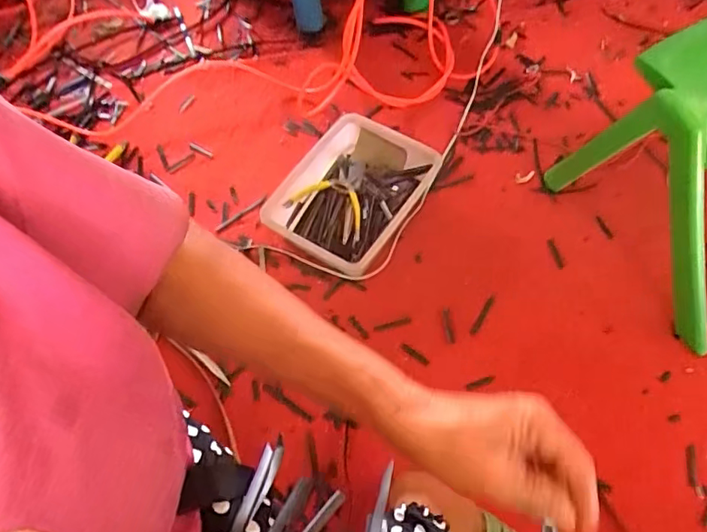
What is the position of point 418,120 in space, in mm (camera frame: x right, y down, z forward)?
(134, -298, 1140)

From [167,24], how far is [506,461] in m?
1.390

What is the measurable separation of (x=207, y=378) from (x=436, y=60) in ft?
2.691

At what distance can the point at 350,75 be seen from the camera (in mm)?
1120

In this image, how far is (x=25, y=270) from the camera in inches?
9.26

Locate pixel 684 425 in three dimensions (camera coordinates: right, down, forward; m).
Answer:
(0.468, 0.226, 0.782)

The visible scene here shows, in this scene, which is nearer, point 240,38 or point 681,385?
point 681,385

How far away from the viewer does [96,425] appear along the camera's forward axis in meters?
0.276

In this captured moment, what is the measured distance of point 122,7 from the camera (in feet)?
4.820

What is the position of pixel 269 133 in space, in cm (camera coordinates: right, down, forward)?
(-16.9, -26.6, 112.9)

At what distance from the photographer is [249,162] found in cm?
114.3

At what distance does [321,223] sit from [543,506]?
0.732m

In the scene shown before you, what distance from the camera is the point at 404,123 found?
116.0 cm

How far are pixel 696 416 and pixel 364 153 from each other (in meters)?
0.717

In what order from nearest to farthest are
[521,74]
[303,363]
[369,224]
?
[303,363] < [369,224] < [521,74]

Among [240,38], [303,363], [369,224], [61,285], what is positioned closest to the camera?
[61,285]

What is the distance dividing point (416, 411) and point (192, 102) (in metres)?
1.109

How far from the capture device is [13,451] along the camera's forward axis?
0.754 ft

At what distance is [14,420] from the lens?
0.760 ft

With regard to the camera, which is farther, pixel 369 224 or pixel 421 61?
pixel 421 61

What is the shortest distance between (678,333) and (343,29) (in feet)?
2.673

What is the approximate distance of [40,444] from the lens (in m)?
0.243

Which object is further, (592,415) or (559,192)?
(559,192)
